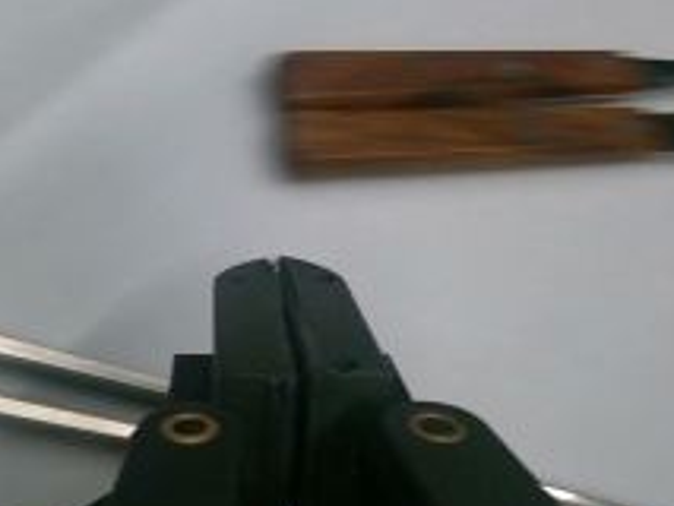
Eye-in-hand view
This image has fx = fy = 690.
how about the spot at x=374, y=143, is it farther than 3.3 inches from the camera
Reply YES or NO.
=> YES
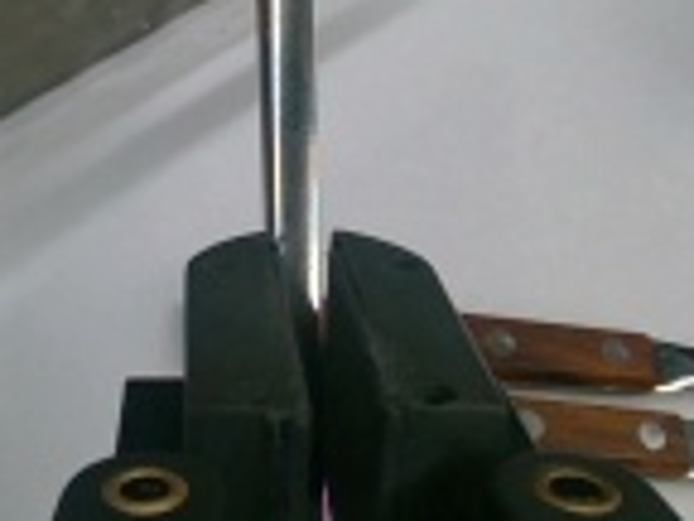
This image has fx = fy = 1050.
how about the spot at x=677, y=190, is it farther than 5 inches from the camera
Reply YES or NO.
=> YES
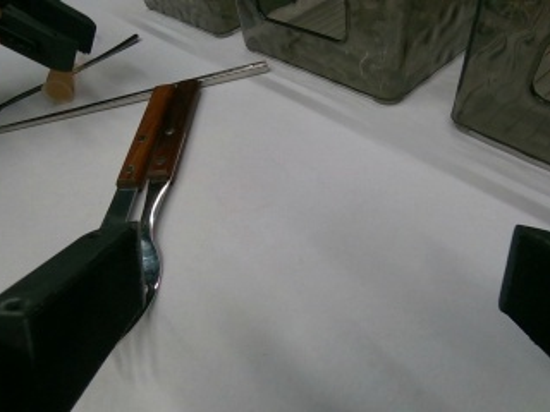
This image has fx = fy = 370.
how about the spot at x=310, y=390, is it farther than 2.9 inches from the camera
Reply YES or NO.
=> YES
